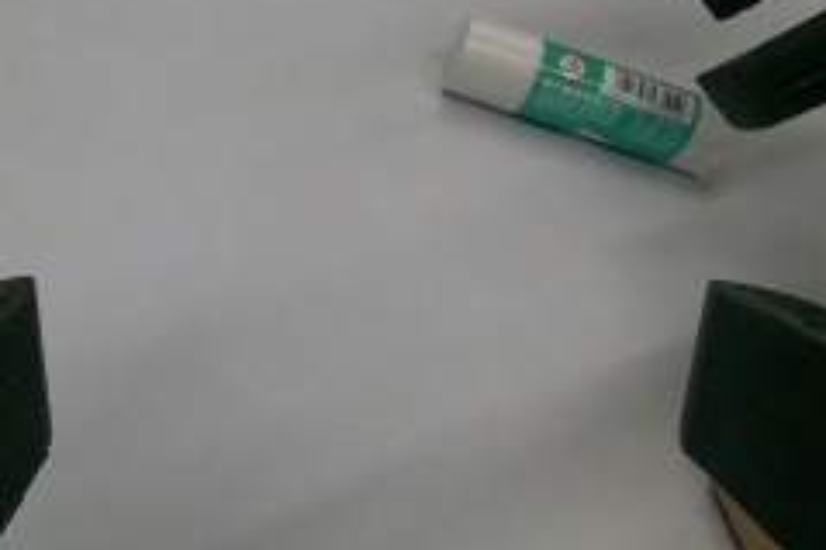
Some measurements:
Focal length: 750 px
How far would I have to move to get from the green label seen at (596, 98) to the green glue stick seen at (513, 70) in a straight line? Roughly 2.9 cm.
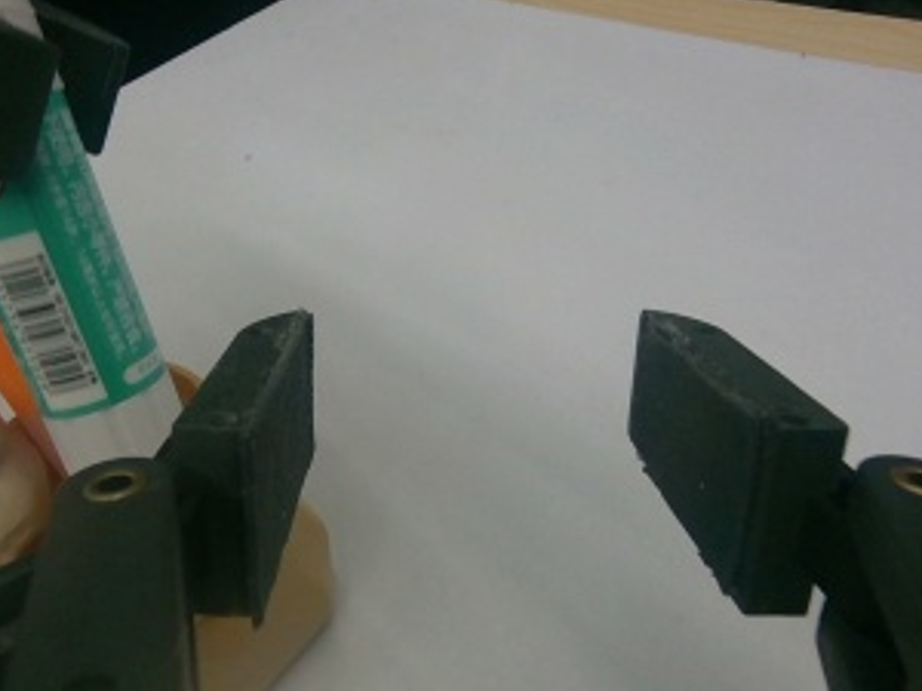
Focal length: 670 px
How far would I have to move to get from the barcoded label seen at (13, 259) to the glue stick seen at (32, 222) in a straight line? Roughly 0.8 cm.
